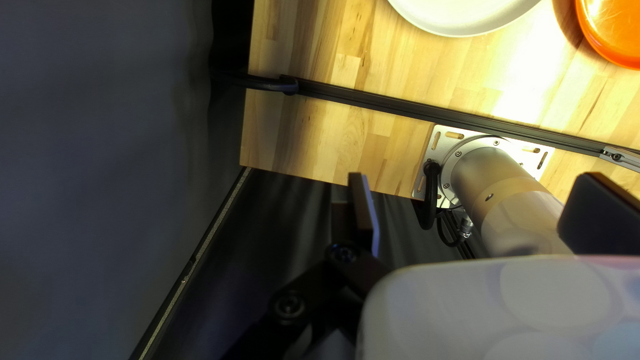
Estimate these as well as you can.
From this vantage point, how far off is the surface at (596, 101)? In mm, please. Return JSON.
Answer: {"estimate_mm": 508}
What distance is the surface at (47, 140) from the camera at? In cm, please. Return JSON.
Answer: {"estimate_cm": 31.4}
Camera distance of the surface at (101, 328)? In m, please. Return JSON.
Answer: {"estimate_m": 0.469}
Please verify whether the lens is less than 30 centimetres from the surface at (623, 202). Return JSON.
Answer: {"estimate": true}
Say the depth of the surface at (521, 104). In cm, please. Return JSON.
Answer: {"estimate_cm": 51.5}
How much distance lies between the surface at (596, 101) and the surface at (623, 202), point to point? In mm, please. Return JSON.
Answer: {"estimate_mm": 496}
